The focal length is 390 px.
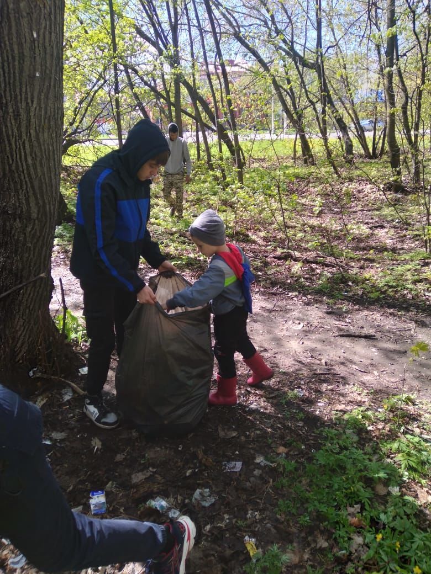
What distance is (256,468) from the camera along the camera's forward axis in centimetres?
221

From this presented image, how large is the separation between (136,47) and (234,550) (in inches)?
497

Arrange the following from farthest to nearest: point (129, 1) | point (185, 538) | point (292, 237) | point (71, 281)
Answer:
point (129, 1)
point (292, 237)
point (71, 281)
point (185, 538)

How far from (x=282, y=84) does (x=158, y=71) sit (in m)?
3.31

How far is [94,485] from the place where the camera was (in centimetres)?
209

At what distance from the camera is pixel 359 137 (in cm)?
1294

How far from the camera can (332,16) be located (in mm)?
11102

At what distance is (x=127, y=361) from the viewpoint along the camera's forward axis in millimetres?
2256

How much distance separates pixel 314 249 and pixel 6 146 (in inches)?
185

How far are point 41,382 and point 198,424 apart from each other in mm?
1137

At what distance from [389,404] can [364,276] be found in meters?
2.69

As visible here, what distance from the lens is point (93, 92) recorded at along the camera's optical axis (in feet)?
26.2

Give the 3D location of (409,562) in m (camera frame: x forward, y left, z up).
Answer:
(1.69, -0.85, -1.21)

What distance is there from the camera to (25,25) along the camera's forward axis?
217 centimetres

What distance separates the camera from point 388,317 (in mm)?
4137

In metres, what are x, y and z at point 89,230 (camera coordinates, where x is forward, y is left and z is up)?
(2.00, 0.66, 0.29)

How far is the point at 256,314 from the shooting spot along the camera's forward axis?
169 inches

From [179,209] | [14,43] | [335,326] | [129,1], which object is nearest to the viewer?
[14,43]

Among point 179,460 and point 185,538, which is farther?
point 179,460

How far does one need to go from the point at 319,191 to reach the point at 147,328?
29.6ft

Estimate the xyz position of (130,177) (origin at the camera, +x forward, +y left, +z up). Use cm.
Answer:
(211, 46, 60)

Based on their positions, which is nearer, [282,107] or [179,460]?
[179,460]
